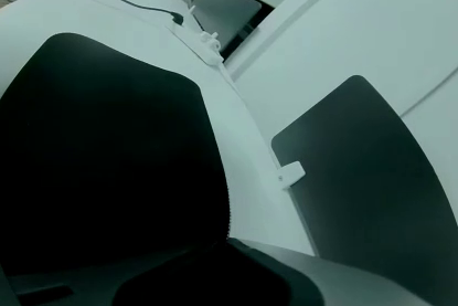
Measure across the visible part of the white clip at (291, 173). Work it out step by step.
Physical size ≈ 5.3 cm
Edge pixels: (279, 180), (303, 168)
Size in pixels = √((303 − 279)² + (180 − 168)²) = 27 px
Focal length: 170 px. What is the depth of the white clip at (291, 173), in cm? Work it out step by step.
Distance from the camera = focal length × physical size / size in pixels = 170 × 5.3 / 27 = 33.4 cm
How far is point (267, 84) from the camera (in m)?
0.53
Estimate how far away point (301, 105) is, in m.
0.45
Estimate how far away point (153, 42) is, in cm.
33.1
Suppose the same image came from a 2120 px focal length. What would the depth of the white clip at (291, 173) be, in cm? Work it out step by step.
Distance from the camera = focal length × physical size / size in pixels = 2120 × 5.3 / 27 = 416.1 cm
